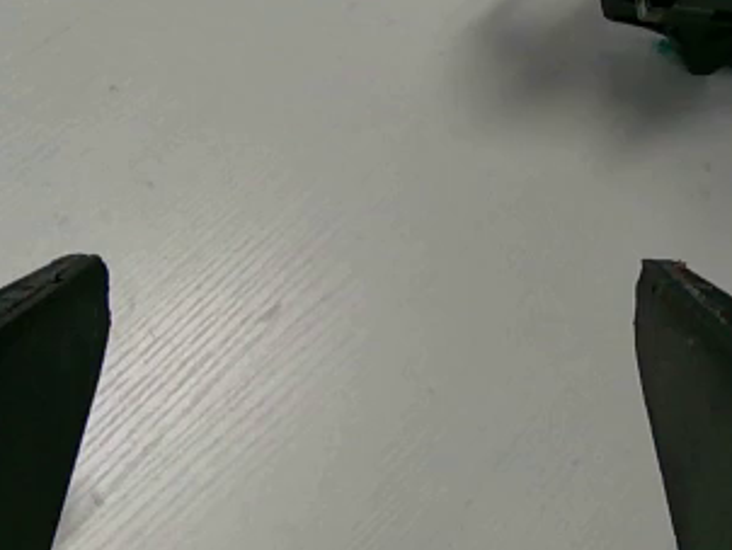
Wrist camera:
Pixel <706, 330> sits 114 millimeters from the camera.
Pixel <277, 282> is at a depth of 433 millimeters.
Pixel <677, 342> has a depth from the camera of 126 millimeters.
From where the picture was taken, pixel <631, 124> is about 484 millimeters away.
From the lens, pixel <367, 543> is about 402 millimeters away.
